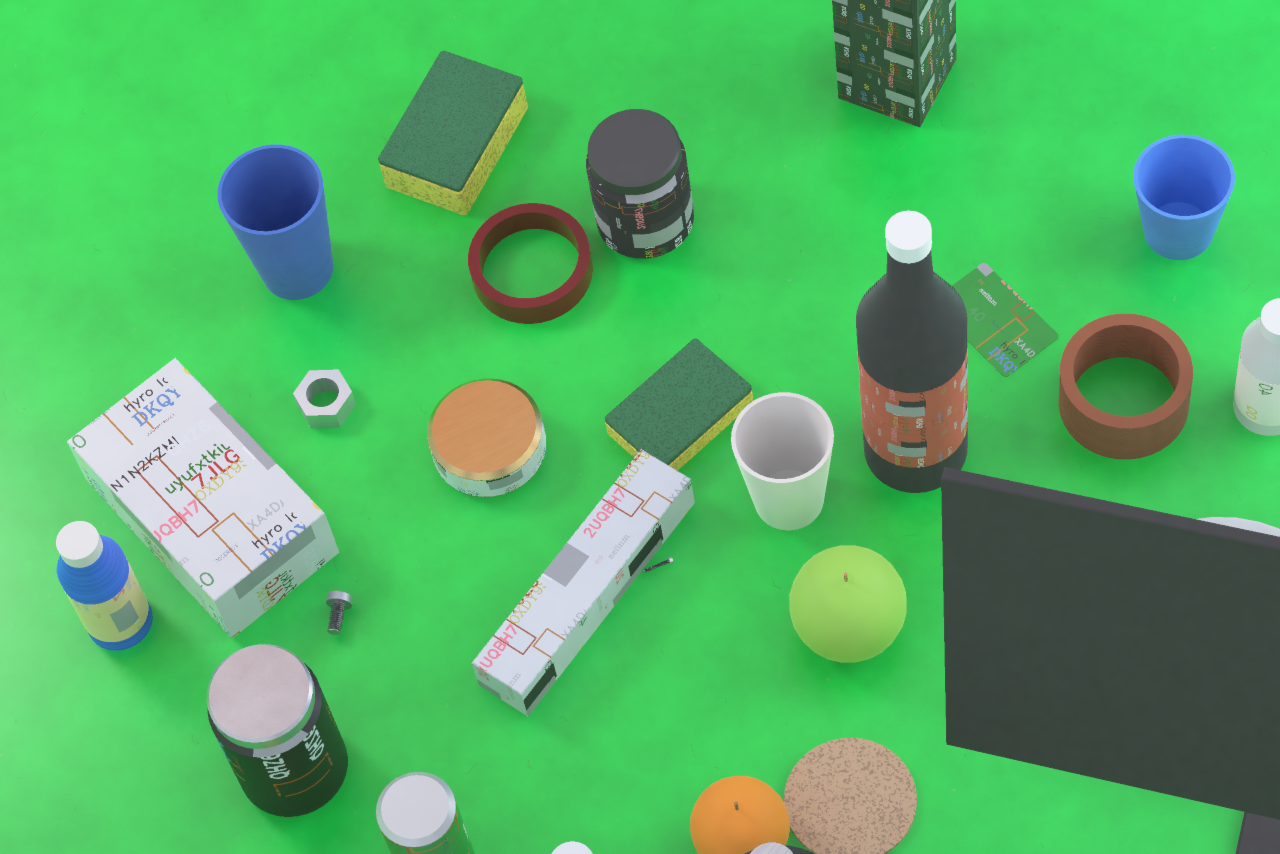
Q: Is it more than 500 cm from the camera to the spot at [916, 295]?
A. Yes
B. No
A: B.
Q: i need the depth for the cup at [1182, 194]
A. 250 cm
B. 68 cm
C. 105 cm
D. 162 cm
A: A.
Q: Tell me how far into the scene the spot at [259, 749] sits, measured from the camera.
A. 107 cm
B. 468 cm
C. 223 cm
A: C.
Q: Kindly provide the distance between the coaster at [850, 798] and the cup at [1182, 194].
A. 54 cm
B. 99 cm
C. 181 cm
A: A.
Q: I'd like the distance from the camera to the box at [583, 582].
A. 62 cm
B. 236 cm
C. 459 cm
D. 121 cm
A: B.
